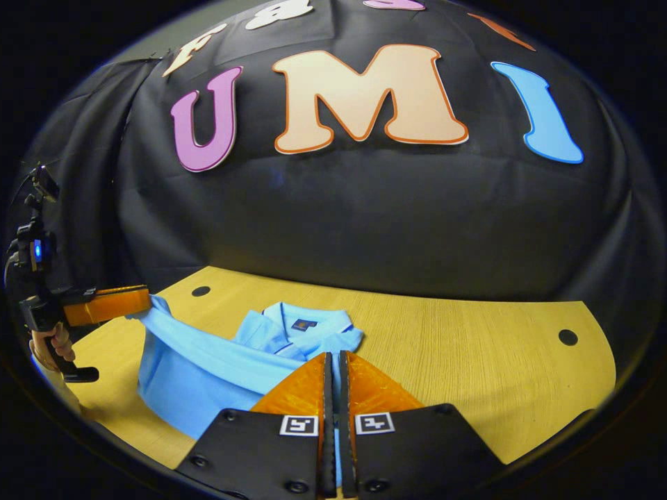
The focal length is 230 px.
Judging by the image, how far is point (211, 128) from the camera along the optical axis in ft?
1.298

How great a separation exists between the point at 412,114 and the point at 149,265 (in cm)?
94.3

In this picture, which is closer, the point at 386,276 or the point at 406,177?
the point at 406,177

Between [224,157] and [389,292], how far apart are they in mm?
499

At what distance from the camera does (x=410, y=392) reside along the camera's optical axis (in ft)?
0.717

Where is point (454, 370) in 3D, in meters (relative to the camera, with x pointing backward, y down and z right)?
(-0.239, 0.193, 0.171)

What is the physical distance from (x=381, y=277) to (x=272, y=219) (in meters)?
0.272

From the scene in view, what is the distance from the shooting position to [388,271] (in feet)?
1.445

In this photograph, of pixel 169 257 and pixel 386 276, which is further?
pixel 169 257

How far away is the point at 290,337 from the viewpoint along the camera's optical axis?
0.356m

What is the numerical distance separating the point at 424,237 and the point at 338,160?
227 mm

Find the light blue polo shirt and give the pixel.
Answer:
(203, 368)

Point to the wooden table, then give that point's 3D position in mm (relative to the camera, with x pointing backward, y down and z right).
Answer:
(481, 347), at (-268, 176, 239)

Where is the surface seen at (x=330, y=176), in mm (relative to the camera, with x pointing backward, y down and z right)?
(-396, -155, -6)

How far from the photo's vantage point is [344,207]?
16.29 inches

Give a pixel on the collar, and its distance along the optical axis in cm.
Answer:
[301, 323], 39.8 cm

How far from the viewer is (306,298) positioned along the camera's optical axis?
470 mm

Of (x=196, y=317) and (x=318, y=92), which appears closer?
(x=318, y=92)

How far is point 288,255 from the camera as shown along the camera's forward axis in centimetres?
50.1

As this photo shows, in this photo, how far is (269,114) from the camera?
371 millimetres
